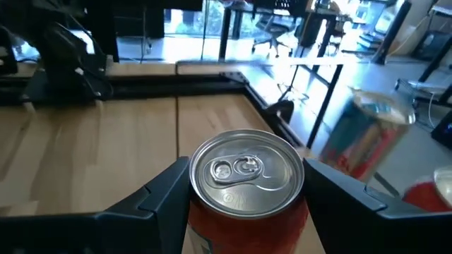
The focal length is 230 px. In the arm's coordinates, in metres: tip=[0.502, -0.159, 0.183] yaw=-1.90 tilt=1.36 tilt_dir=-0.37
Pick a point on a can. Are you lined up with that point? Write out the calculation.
Can: pixel (248, 214)
Where the gripper would land if lowered vertically: (252, 166)
Error right in the image ≈ -0.004 m
Error up in the image ≈ -0.027 m
Image right, in the arm's axes = (cos(yaw), sin(yaw)) = (cos(-1.90), sin(-1.90)) = (-0.323, -0.946)
Image up, in the arm's axes = (-sin(yaw), cos(yaw)) = (0.946, -0.323)
Move = error right × image right + error up × image up = -0.004 × (-0.323, -0.946) + (-0.027) × (0.946, -0.323) = (-0.024, 0.013) m
New position = tip + move = (0.502, -0.159) + (-0.024, 0.013) = (0.478, -0.146) m
Length of the move = √((-0.024)² + 0.013²) = 0.027 m
Lined up (within 0.02 m)? 0.027 ≥ 0.02, so no
